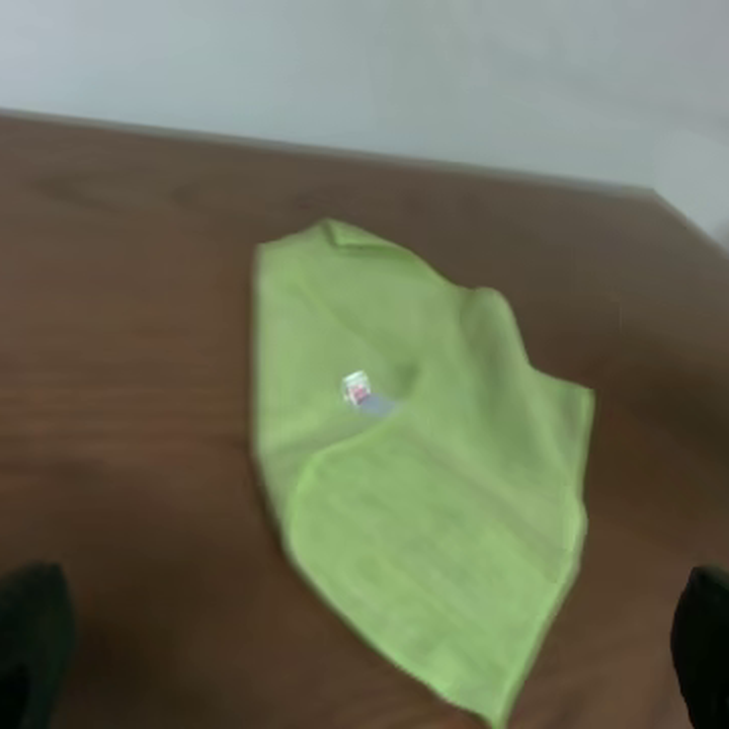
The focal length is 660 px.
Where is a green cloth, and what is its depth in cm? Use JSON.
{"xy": [424, 487], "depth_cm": 38.8}
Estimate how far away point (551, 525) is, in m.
0.405
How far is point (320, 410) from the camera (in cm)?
39.9
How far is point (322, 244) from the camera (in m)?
0.526
